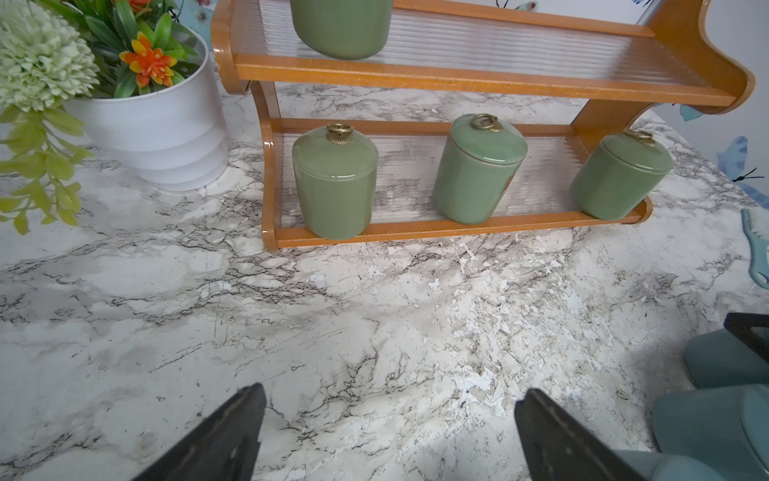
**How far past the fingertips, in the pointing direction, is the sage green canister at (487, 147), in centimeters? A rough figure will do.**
About 20 cm, forward only.

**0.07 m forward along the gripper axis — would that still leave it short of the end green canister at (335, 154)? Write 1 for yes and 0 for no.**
1

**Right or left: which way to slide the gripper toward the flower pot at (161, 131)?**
I'd say left.

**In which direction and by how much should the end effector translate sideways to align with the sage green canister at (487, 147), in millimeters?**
It comes to 93 mm right.

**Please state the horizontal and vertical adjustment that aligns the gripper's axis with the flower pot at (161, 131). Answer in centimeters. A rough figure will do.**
Go 20 cm left and 7 cm up.

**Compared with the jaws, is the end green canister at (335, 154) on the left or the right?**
Left, no doubt.

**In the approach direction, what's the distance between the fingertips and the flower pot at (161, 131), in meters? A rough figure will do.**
Approx. 0.19 m.

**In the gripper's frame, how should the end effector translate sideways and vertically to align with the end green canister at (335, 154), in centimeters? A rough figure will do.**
It's 4 cm left and 5 cm up.

